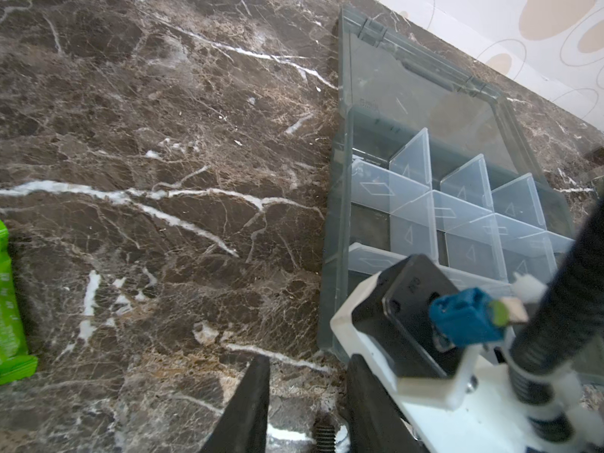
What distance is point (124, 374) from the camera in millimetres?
156

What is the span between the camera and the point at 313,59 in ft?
0.993

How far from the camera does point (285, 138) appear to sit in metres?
0.253

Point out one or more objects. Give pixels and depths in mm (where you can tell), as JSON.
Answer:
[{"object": "black screw", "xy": [323, 433], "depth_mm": 176}, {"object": "containers", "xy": [453, 220], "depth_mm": 256}, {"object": "grey organizer box", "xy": [334, 235]}]

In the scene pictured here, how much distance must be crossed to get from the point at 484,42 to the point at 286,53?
0.423 metres

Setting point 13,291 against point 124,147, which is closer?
point 13,291

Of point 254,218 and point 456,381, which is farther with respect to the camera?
point 254,218

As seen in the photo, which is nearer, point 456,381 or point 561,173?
point 456,381

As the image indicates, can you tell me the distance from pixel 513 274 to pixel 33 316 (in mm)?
402

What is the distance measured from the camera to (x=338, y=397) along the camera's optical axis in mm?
192

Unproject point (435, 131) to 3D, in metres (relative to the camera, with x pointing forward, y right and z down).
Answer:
(0.339, 0.180, -0.120)

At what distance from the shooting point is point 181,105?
226 millimetres

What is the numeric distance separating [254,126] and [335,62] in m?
0.153

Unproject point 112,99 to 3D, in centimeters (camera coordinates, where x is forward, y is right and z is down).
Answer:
(20.7, -15.2, -9.5)

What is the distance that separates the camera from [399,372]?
0.094m

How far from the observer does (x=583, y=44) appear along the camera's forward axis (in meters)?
0.452

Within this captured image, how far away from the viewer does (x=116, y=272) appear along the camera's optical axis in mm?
171

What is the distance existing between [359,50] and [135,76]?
26.8 centimetres
